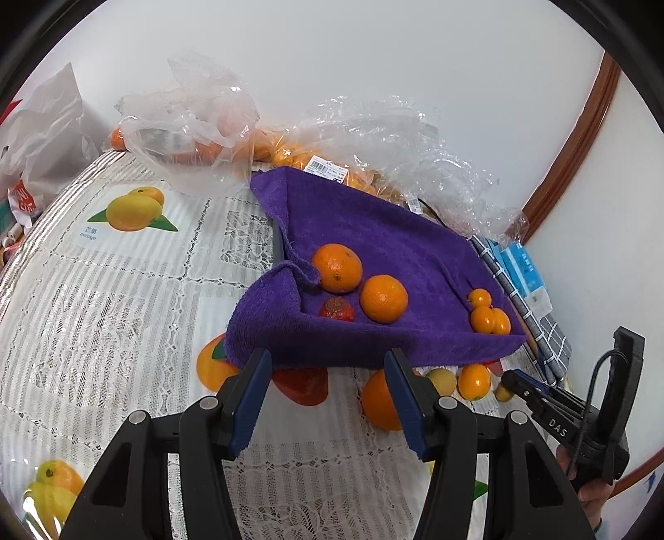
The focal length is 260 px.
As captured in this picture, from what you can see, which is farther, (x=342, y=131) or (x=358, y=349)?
(x=342, y=131)

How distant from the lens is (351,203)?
0.30 metres

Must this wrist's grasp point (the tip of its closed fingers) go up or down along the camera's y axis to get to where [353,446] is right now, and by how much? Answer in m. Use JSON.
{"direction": "down", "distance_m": 0.061}

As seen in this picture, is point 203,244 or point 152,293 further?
point 203,244

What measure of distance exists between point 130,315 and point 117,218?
0.336 ft

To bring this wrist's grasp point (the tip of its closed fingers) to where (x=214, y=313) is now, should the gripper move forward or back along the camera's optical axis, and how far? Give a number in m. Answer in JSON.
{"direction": "forward", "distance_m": 0.024}

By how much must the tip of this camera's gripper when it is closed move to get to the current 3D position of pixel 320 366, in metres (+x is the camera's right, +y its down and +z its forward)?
(-0.005, 0.016, 0.029)

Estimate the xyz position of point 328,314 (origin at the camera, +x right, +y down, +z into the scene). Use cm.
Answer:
(0.1, 1.7, 16.8)

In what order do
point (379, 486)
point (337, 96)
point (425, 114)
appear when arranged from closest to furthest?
point (379, 486), point (337, 96), point (425, 114)

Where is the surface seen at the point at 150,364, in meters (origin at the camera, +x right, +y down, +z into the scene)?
(-0.099, 0.042, 0.113)

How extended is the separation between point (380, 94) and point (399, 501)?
1.735 feet

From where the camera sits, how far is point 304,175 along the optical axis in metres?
0.27

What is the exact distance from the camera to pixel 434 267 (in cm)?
32.8

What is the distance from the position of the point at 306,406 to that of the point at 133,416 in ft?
0.33

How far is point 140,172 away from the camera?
206 millimetres

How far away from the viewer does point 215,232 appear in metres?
0.20

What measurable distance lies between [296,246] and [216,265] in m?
0.08

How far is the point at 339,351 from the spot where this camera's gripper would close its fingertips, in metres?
0.02

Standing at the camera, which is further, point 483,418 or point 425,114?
point 425,114

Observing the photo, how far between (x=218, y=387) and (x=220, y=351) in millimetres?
23

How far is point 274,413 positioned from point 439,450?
9.6 cm

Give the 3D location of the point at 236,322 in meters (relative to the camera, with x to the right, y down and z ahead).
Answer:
(-0.049, 0.018, 0.131)

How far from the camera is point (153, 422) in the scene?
0.07 meters

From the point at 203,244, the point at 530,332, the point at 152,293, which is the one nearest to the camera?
the point at 152,293

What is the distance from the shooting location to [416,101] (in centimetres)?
36.0

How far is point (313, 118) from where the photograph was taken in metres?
0.35

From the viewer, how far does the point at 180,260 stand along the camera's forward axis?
0.549 feet
